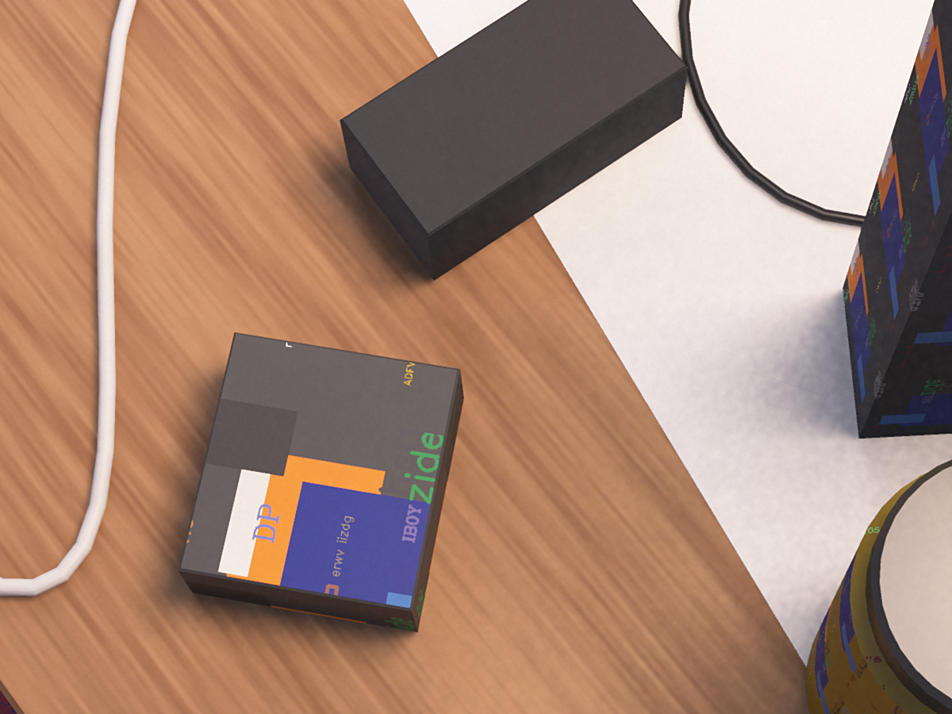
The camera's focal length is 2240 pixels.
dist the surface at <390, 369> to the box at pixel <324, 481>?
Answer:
4.2 cm
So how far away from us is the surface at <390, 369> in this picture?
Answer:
70.9 cm
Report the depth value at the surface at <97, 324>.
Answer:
74.7 cm
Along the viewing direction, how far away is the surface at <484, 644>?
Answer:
70.9 cm
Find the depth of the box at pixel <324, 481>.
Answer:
69.7 cm
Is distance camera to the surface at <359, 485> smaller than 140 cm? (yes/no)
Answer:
Yes
